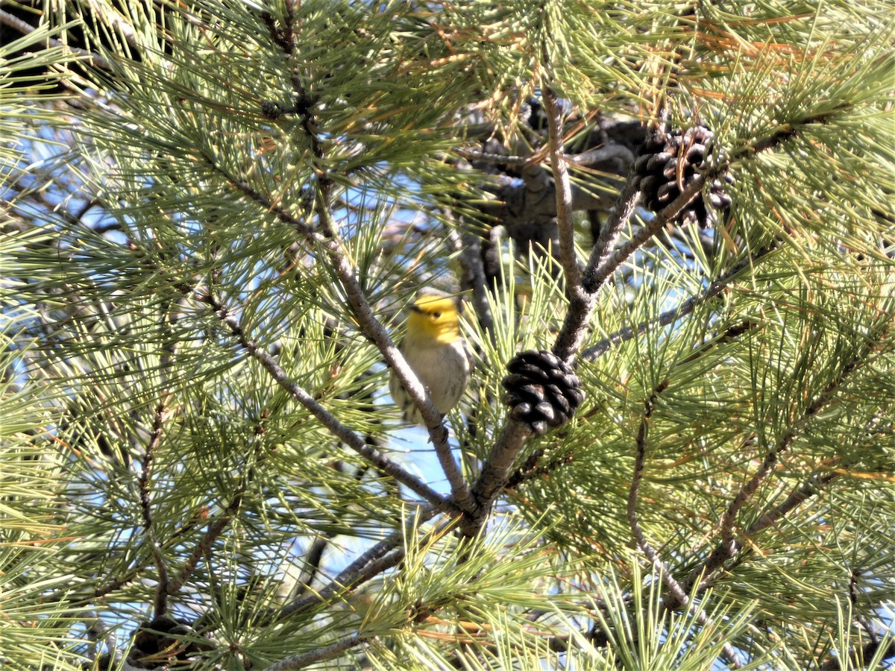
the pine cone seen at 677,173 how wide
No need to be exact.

6 cm

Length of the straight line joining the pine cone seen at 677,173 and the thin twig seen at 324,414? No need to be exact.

29 cm

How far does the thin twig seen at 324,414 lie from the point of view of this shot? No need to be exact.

91 cm

